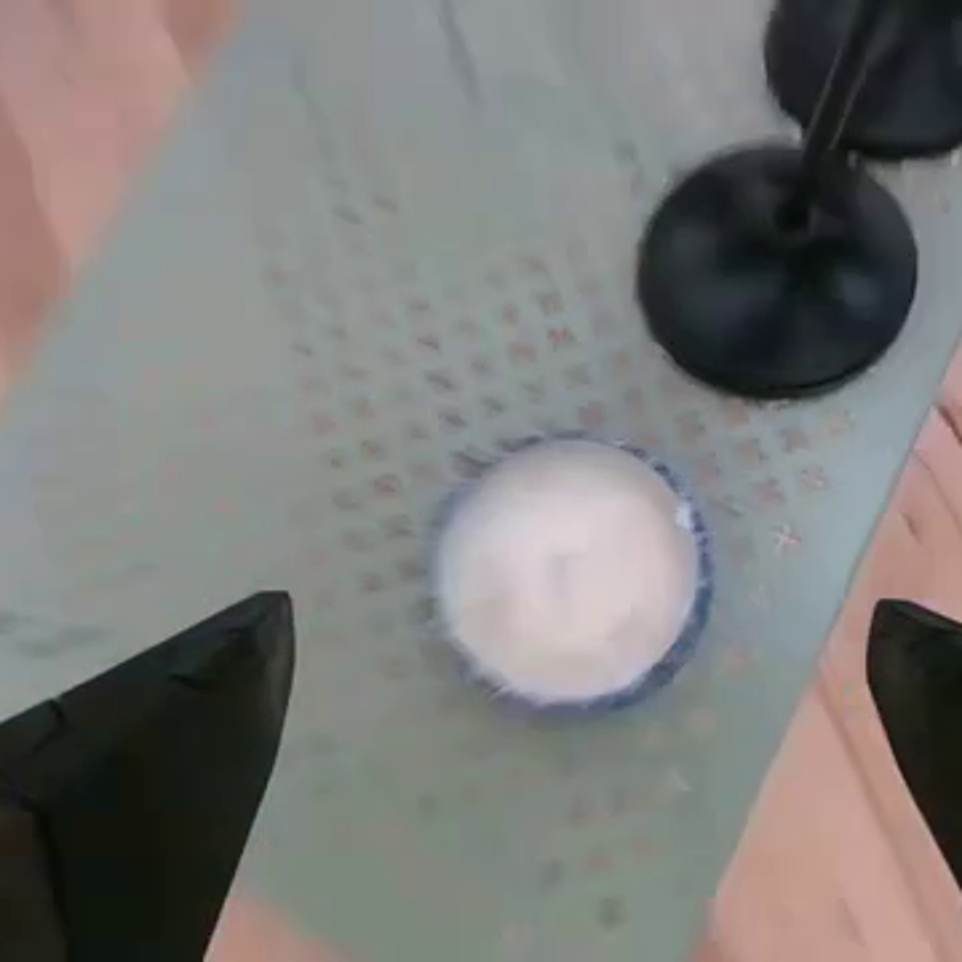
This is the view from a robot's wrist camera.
Operator: How wide is the white tealight seen at (x=567, y=573) where the fingers would close on it in inches?
Robot: 2.3in
